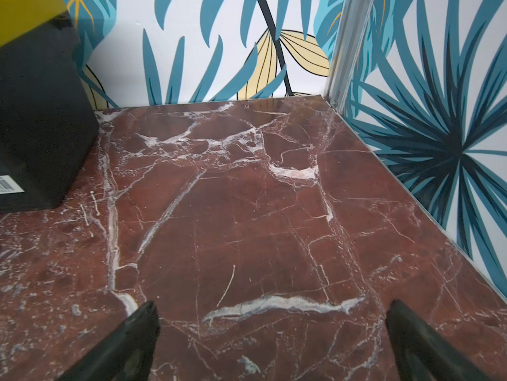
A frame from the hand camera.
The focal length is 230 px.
[request] my fingertips and the marble: how far apart? Report lengths in metres.
[reply] 0.158 meters
[request] wrist camera vertical offset from the tool axis to the yellowish cap
Report lengths in metres.
[reply] 0.126 meters up
[request] What's the sideways correction so the jaws line up with the yellowish cap? Report lengths in metres.
[reply] 0.201 meters left
[request] Robot self-check: advance 0.27 meters in gripper direction; still short of the yellowish cap? Reply YES or NO.
[reply] NO
